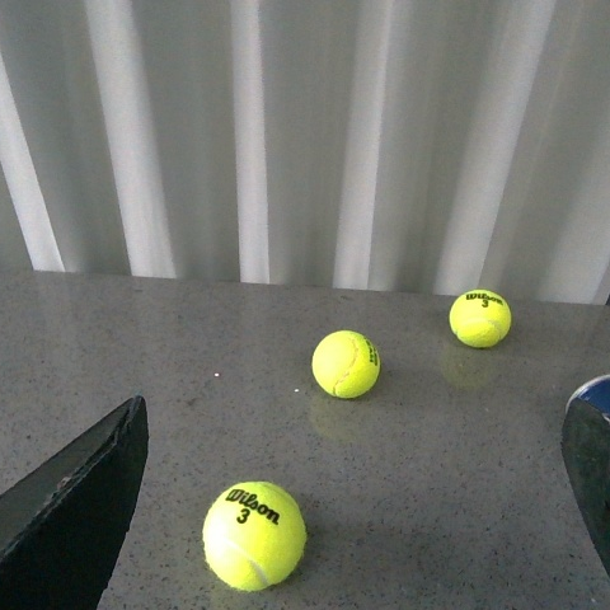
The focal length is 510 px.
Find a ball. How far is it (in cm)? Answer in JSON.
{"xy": [256, 534], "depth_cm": 31.3}
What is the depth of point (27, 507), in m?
0.068
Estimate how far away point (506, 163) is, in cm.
60.3
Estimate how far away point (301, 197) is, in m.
0.656
